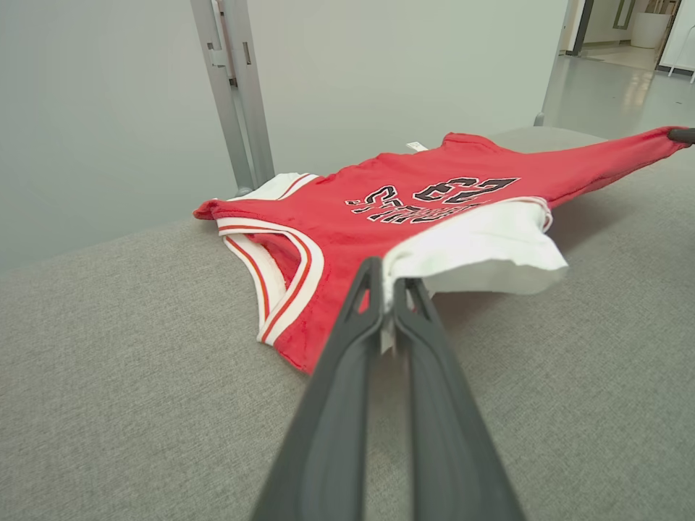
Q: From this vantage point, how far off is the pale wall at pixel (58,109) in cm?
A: 53.6 cm
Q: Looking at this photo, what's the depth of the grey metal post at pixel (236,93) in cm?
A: 65.2 cm
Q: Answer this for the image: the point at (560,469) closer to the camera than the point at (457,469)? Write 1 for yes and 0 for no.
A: 0
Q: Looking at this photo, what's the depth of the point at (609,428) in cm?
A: 20.1 cm
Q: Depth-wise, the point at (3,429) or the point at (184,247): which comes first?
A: The point at (3,429)
